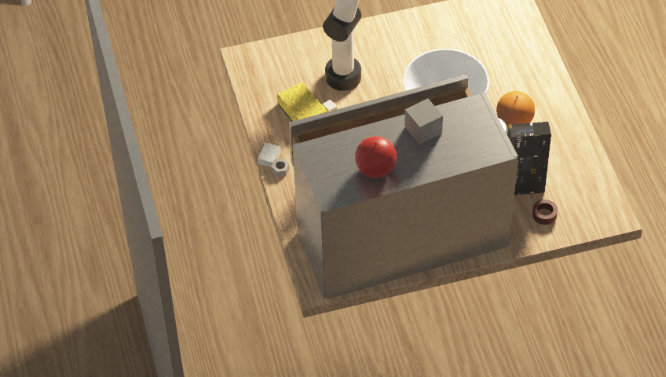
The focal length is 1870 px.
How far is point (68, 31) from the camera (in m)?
5.234
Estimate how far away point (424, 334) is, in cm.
458.6
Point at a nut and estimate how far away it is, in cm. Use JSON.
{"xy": [278, 164], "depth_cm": 383.2}
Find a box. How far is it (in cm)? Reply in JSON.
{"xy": [531, 155], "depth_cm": 368.5}
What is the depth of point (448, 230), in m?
3.589
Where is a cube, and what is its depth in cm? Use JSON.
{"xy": [423, 121], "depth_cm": 347.4}
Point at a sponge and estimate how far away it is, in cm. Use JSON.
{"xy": [299, 103], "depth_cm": 390.0}
